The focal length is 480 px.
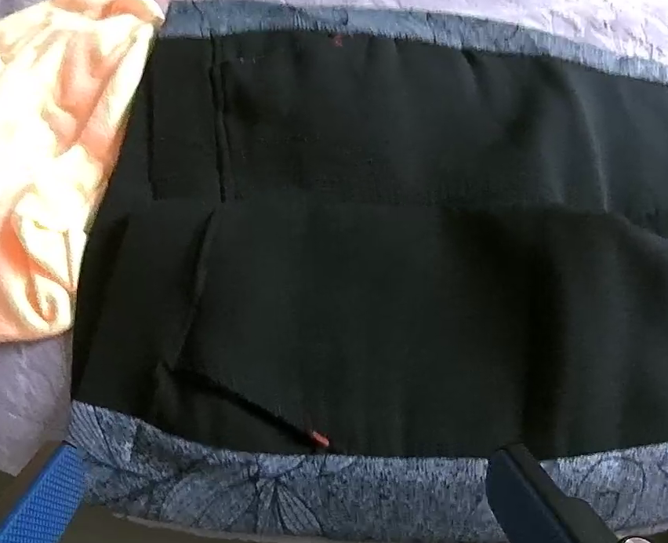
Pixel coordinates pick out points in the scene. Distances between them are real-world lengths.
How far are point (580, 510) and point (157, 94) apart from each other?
0.321m

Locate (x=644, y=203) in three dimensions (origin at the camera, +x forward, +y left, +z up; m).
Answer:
(0.288, -0.219, 0.050)

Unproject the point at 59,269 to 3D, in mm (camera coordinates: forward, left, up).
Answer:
(238, 152, 3)

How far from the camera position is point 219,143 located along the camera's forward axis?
0.930ft

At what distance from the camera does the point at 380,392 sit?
22.7 cm

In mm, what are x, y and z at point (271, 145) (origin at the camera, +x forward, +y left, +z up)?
(285, 37, 77)

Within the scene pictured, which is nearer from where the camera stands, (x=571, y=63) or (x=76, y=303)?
(x=76, y=303)

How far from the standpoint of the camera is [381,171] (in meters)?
0.284

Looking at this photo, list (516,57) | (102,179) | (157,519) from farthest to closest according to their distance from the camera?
1. (516,57)
2. (102,179)
3. (157,519)

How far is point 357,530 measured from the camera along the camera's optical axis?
0.208m

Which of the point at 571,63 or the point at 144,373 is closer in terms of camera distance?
the point at 144,373

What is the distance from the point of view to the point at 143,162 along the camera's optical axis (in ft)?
0.910

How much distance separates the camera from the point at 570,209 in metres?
0.253

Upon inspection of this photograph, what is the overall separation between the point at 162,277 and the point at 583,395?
0.229 meters

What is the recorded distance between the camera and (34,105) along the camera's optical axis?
30.3 centimetres

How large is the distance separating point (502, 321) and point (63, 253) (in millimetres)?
242

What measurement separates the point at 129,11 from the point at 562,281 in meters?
0.395

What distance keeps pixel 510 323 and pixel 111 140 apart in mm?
267

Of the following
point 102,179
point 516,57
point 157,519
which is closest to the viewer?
point 157,519

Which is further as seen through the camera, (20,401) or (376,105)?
(376,105)

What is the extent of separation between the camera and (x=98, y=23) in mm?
341

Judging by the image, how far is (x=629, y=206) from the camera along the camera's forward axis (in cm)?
28.7

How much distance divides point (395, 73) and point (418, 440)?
0.236 m
